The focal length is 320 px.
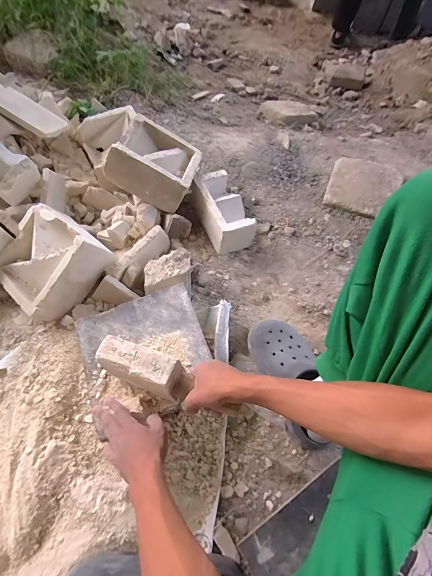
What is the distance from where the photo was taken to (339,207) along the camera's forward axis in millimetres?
901

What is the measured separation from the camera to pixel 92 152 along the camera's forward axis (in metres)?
0.974

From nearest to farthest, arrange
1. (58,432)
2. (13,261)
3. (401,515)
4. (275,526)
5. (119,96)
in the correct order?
(401,515)
(275,526)
(58,432)
(13,261)
(119,96)

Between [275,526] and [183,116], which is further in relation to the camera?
[183,116]

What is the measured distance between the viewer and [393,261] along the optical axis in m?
0.368

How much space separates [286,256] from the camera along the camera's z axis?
85.9 centimetres

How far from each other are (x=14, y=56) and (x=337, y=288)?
1327 millimetres

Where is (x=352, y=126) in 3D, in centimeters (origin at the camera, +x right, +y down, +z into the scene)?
(62.4, -73.7, 145.6)

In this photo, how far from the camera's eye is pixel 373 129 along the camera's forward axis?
138.4 cm

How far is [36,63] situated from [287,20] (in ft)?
5.207

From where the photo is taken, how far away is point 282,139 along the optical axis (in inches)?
43.72

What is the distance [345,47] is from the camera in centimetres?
185.1

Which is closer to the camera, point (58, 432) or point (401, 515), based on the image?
point (401, 515)

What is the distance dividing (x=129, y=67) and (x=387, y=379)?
4.227 ft

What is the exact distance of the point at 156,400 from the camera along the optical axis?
0.592 meters

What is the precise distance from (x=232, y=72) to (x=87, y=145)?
107.6 centimetres

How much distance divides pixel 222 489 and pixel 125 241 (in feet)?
1.907

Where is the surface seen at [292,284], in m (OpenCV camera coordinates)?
(0.198, -0.009, 0.819)

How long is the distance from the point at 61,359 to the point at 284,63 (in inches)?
73.82

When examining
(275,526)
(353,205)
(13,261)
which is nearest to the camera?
(275,526)

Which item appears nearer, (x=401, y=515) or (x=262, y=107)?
(x=401, y=515)

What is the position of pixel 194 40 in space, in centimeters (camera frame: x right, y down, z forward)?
(-11.2, -131.1, 169.8)

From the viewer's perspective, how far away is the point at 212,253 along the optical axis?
860 mm
